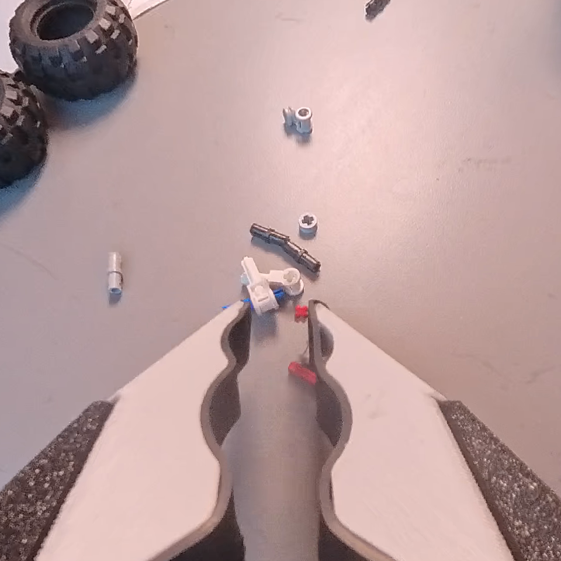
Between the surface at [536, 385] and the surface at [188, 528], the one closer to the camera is the surface at [188, 528].
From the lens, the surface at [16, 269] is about 20.2 centimeters away.
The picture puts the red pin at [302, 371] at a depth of 16.0 centimeters.
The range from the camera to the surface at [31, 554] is 6.2 centimeters.
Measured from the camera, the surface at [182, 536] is 6.4 centimeters away.
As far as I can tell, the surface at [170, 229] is 20.3 centimeters from the camera.
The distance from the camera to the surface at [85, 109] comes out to 24.3 centimeters.
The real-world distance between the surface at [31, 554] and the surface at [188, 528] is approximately 2.2 centimeters.
